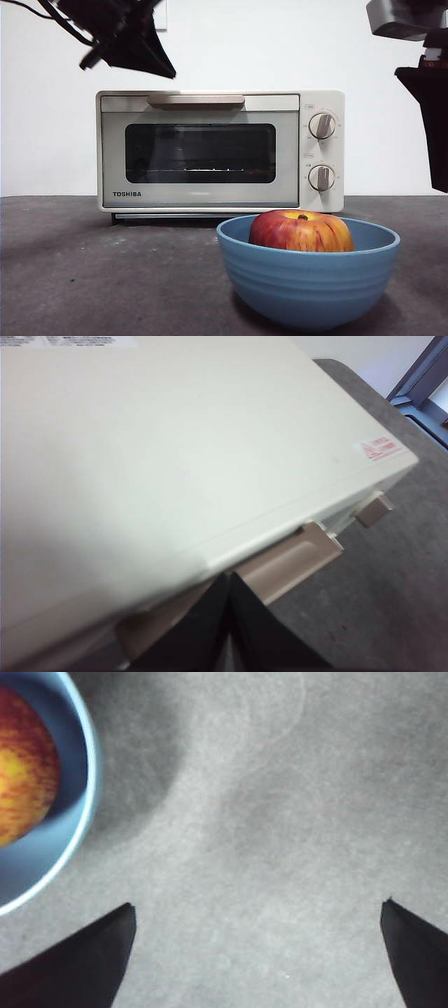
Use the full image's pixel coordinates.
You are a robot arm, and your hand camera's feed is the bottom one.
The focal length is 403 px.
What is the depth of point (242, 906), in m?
0.212
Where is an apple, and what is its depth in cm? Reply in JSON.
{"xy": [1, 765], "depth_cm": 14.1}
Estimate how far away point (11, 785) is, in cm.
14.5
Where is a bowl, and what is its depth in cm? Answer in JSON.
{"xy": [70, 739], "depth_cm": 19.4}
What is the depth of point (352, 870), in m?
0.215
